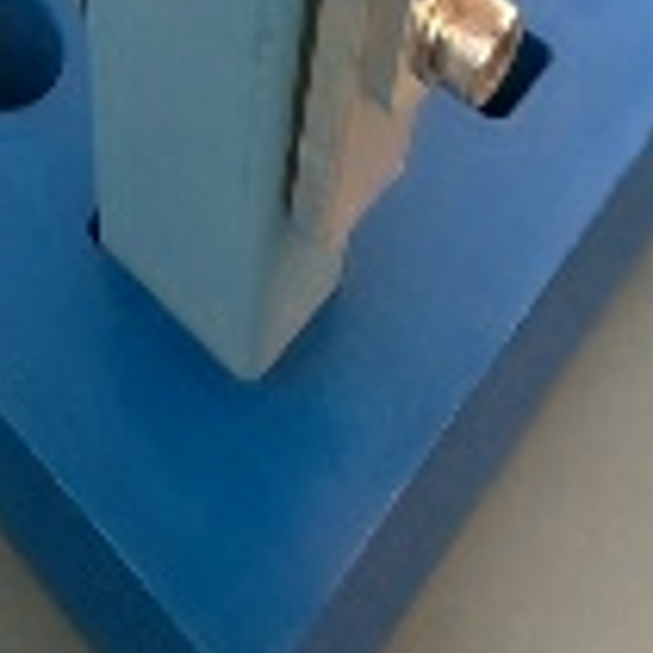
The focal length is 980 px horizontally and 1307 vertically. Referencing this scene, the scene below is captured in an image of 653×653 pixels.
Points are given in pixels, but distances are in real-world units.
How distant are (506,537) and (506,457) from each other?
0.048ft

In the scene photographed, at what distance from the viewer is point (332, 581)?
6.17 inches

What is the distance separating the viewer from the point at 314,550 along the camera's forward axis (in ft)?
0.522

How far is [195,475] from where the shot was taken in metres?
0.159

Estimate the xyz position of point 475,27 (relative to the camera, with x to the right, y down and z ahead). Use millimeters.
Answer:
(17, -26, 116)

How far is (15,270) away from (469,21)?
0.314 ft

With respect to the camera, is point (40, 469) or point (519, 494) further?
point (519, 494)

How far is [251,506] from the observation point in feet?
0.525

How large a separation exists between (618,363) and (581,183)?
44 millimetres

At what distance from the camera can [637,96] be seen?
0.218 meters

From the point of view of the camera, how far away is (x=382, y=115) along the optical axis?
13.6cm

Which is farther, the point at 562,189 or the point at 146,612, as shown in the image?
the point at 562,189

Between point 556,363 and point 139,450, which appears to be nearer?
point 139,450

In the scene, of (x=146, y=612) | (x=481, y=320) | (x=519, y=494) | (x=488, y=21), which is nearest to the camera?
(x=488, y=21)

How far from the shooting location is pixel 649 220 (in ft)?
0.812

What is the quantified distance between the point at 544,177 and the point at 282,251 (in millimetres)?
72

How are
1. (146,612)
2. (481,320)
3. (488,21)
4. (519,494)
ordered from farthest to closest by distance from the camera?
(519,494), (481,320), (146,612), (488,21)

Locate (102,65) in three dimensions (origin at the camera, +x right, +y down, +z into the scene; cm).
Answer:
(-3.6, -3.2, 15.2)

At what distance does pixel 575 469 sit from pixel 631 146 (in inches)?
2.09

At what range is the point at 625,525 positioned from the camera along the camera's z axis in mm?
218

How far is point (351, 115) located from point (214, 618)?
0.060 metres

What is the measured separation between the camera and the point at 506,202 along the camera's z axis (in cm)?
20.2

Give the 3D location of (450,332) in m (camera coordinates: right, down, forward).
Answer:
(0.022, 0.001, 0.185)
